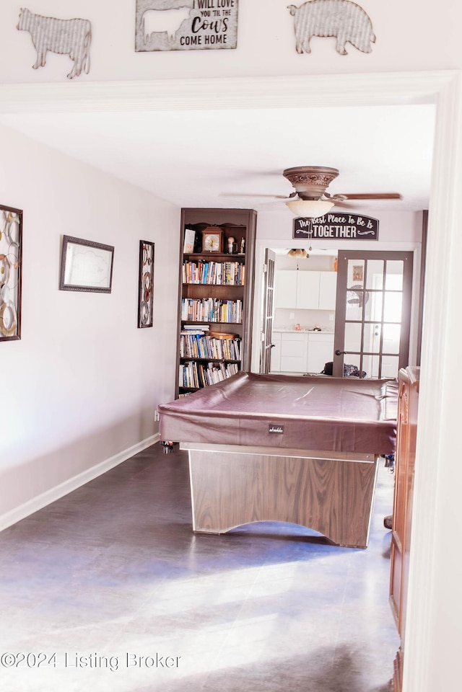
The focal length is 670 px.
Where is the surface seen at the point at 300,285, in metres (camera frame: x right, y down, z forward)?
(1.26, -1.10, 12.11)

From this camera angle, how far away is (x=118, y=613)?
3.08m

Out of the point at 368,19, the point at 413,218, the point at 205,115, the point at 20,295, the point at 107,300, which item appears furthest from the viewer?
the point at 413,218

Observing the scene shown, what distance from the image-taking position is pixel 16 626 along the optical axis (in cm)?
292

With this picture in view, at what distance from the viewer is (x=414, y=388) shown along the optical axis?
7.97 ft

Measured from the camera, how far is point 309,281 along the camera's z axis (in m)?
12.1

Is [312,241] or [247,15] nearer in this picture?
[247,15]

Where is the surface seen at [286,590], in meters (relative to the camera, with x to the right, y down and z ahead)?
(0.28, 1.24, 3.41)

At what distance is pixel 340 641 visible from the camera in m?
2.90

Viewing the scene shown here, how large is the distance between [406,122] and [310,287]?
335 inches

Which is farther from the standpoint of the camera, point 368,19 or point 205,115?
point 205,115

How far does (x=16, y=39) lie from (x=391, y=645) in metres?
2.90

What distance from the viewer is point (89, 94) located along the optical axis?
2.50 meters

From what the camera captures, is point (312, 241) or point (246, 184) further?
point (312, 241)

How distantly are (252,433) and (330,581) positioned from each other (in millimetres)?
890

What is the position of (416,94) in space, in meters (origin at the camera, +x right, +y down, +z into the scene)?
(0.61, -0.84, 2.23)

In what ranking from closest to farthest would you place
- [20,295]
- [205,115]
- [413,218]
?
[205,115] < [20,295] < [413,218]

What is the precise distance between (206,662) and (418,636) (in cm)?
91

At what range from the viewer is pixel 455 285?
212 centimetres

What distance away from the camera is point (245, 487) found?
4.13 m

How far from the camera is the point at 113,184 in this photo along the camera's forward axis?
5637 millimetres

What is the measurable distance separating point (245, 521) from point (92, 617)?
1.34m

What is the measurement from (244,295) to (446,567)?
539 centimetres
